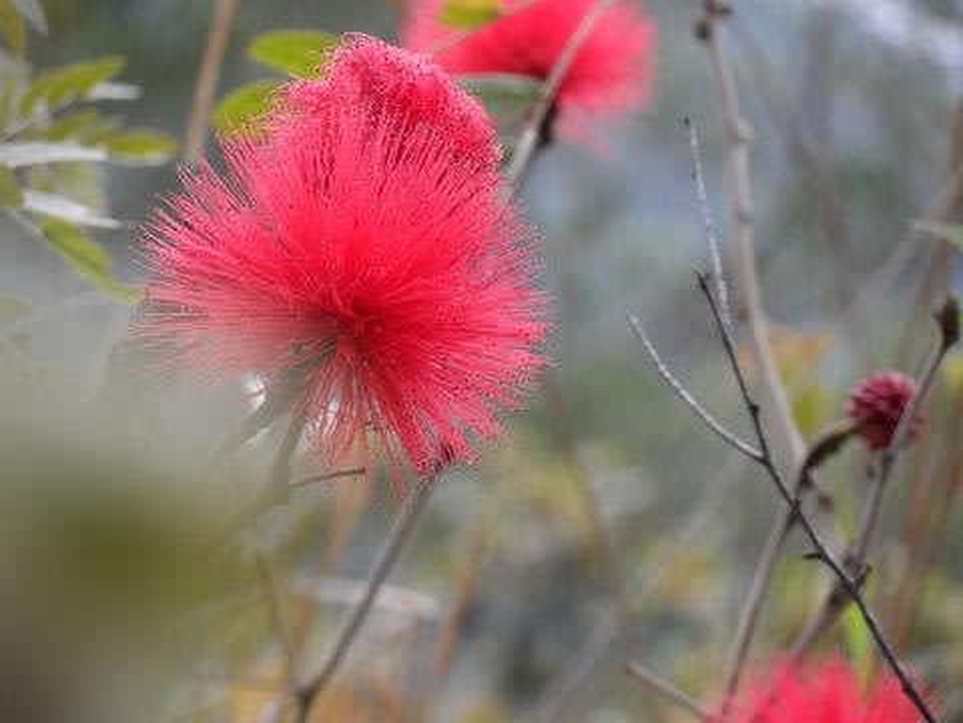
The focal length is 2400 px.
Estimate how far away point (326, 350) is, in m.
0.338
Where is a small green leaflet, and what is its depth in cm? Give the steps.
Position in the image: (71, 83)
Edges: (23, 101), (123, 61)
Apparent span = sqrt((123 - 23)^2 + (101 - 61)^2) = 108 px
Physical span ≈ 1.9 cm
Distance from the camera = focal length * physical span / apparent span = 2400 * 1.9 / 108 = 42.2 cm
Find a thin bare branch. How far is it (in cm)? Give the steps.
Position in the image: (881, 483)
Edges: (805, 655), (953, 302)
Apparent span = sqrt((953 - 805)^2 + (655 - 302)^2) = 383 px
Physical span ≈ 6.7 cm
Distance from the camera = focal length * physical span / apparent span = 2400 * 6.7 / 383 = 42.0 cm
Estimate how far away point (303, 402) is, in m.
0.335
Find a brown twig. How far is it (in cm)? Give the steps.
Position in the image: (773, 561)
Edges: (723, 711), (831, 430)
Apparent span = sqrt((831 - 723)^2 + (711 - 430)^2) = 301 px
Physical span ≈ 5.6 cm
Distance from the camera = focal length * physical span / apparent span = 2400 * 5.6 / 301 = 44.7 cm
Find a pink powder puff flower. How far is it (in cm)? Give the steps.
Position in the image: (358, 262)
Edges: (265, 121), (478, 434)
Apparent span = sqrt((478 - 265)^2 + (434 - 121)^2) = 379 px
Physical span ≈ 5.2 cm
Distance from the camera = focal length * physical span / apparent span = 2400 * 5.2 / 379 = 32.9 cm
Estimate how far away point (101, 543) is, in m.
0.278
